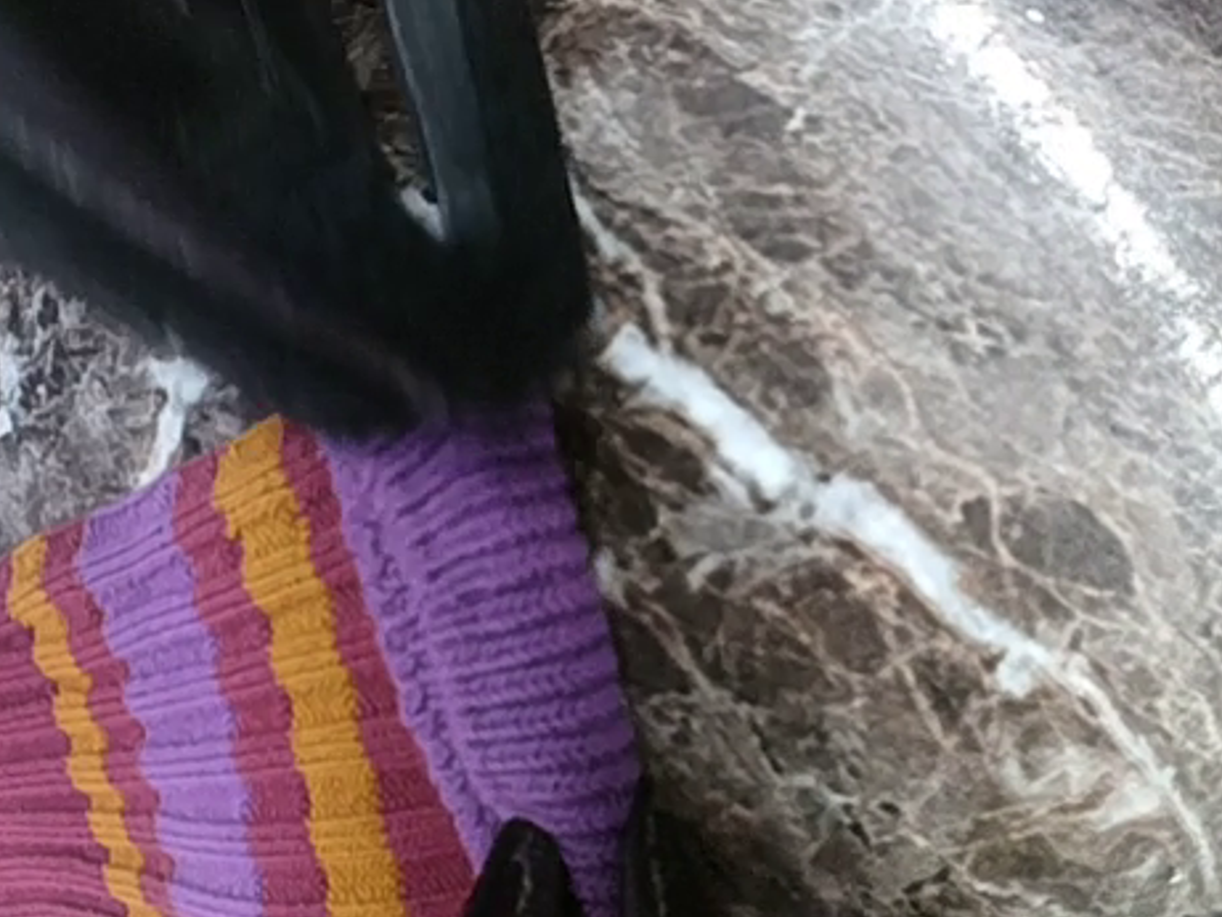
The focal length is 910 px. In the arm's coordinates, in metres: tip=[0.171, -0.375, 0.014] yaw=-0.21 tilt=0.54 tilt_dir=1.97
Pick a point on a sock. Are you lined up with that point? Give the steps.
Sock: at (239, 716)
Going straight down, the gripper lands at: (596, 851)
Gap right in the image ≈ -0.047 m
Gap up in the image ≈ 0.010 m
Image right, in the arm's axes = (cos(yaw), sin(yaw)) = (cos(-0.21), sin(-0.21)) = (0.978, -0.208)
Image up, in the arm's axes = (-sin(yaw), cos(yaw)) = (0.208, 0.978)
Move = gap right × image right + gap up × image up = -0.047 × (0.978, -0.208) + 0.010 × (0.208, 0.978) = (-0.044, 0.020) m
Target = tip + move = (0.171, -0.375) + (-0.044, 0.020) = (0.127, -0.355) m
Length of the move = √((-0.044)² + 0.020²) = 0.048 m
Lined up (within 0.02 m)? 0.048 ≥ 0.02, so no
